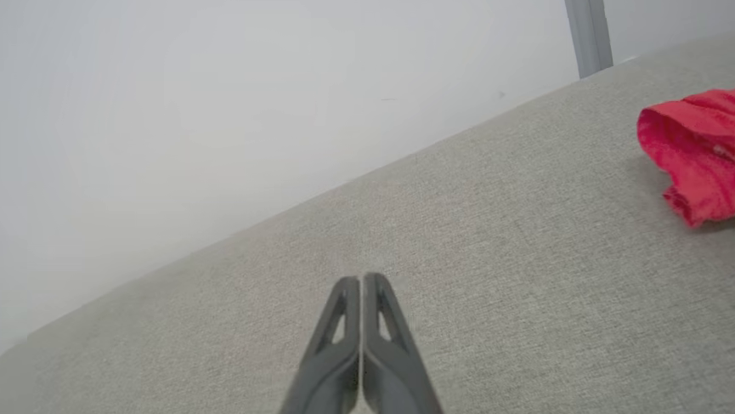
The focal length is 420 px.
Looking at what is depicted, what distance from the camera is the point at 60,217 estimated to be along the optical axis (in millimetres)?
608

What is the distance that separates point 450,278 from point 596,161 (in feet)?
0.440

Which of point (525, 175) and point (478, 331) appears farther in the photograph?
point (525, 175)

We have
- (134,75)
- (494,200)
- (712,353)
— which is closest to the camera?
(712,353)

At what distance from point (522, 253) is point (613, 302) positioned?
0.059 meters

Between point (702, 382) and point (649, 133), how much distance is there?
139mm

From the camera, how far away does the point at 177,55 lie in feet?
1.774

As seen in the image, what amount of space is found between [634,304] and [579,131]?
6.80 inches

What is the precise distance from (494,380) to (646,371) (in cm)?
6.5

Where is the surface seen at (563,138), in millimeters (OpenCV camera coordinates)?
(154, -53, 337)

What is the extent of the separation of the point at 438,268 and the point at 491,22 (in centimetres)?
41.2

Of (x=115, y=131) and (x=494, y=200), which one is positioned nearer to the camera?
(x=494, y=200)

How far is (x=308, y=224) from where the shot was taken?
1.358ft

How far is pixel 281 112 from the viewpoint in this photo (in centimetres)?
59.1

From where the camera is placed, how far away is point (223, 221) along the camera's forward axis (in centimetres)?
65.6

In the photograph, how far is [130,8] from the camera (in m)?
0.508

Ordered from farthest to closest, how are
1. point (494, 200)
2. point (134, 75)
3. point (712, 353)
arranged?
point (134, 75), point (494, 200), point (712, 353)

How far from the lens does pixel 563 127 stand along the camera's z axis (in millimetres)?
352

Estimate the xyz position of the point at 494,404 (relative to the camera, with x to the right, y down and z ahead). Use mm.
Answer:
(60, 94, 199)

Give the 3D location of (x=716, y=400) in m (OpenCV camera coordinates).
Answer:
(0.136, 0.076, 0.163)

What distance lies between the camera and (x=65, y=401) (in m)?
0.380

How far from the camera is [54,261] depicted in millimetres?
633

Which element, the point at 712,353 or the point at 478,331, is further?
the point at 478,331
